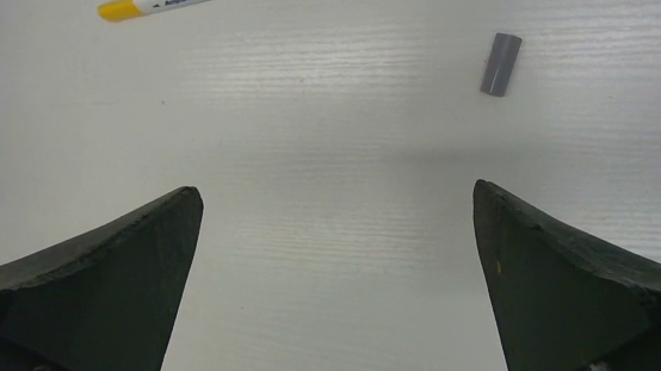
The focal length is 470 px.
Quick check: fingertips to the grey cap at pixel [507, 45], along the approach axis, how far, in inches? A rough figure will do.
About 4 in
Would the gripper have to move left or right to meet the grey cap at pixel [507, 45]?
Right
